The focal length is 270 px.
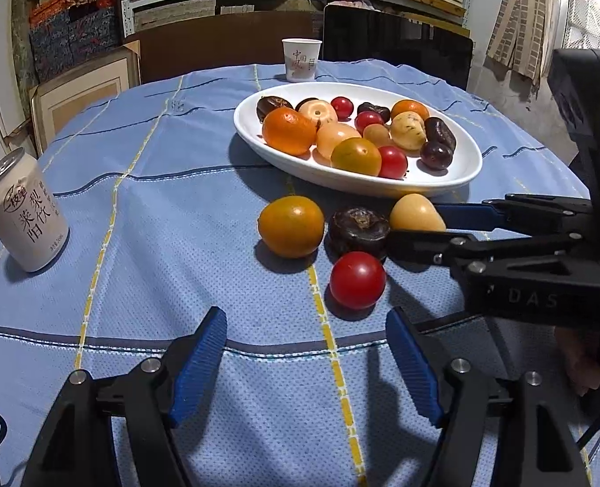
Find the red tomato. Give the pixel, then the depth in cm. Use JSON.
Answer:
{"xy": [357, 279], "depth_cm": 13.5}

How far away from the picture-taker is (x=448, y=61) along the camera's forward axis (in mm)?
1164

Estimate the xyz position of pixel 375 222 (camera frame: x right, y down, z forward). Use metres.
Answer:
(0.047, -0.013, 0.166)

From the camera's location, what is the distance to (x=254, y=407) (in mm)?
109

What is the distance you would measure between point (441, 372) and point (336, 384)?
0.063m

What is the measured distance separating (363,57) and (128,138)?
1239 mm

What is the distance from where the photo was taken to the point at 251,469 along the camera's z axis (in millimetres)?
88

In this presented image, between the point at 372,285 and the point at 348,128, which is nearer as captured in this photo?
the point at 372,285

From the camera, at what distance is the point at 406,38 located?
1.035 m

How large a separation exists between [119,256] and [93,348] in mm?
71

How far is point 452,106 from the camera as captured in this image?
0.400m

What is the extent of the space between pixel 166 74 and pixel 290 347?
52.08 inches

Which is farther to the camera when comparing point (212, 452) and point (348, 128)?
point (348, 128)

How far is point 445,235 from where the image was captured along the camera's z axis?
0.401 ft

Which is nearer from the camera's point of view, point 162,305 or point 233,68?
point 162,305

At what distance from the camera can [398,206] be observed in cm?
16.2

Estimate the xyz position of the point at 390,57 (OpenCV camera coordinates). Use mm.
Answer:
(459, -955, 1101)

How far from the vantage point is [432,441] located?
0.095 meters
